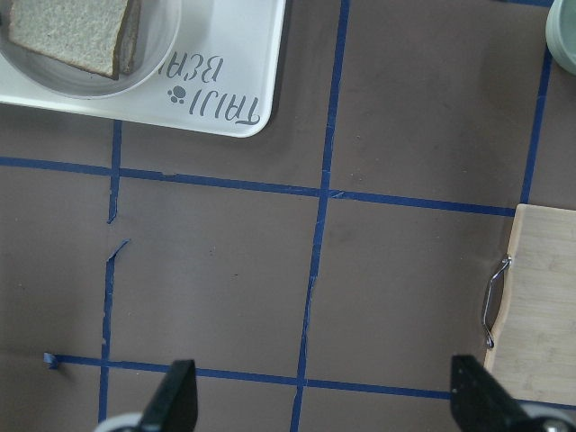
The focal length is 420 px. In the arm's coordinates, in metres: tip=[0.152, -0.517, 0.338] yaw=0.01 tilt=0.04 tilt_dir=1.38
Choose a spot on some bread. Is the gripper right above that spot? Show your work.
Bread: pixel (81, 33)
Going straight down, the gripper lands at: (298, 244)
Error right in the image ≈ -0.222 m
Error up in the image ≈ 0.234 m
Image right, in the arm's axes = (cos(yaw), sin(yaw)) = (cos(0.01), sin(0.01)) = (1.000, 0.010)
Image up, in the arm's axes = (-sin(yaw), cos(yaw)) = (-0.010, 1.000)
Move = error right · image right + error up · image up = -0.222 · (1.000, 0.010) + 0.234 · (-0.010, 1.000) = (-0.224, 0.232) m
Goal = tip + move = (0.152, -0.517) + (-0.224, 0.232) = (-0.072, -0.285) m
Length of the move = √((-0.224)² + 0.232²) = 0.322 m
Lined up (within 0.02 m)? 0.322 ≥ 0.02, so no
